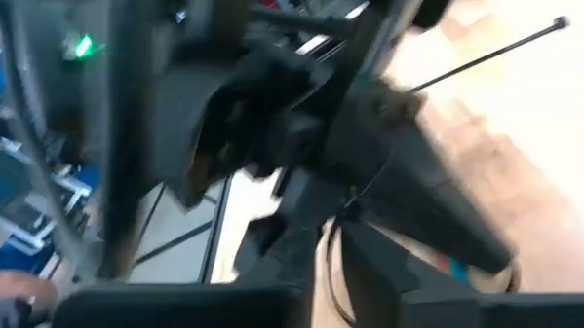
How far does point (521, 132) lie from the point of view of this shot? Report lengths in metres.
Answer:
Approx. 0.203 metres
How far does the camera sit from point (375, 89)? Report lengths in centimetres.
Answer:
Approx. 12.2 centimetres
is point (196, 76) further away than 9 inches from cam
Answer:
No
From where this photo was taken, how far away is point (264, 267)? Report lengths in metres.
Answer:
Approx. 0.067 metres
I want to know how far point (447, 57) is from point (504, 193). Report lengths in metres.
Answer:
Approx. 0.173 metres
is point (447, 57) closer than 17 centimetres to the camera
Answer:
No
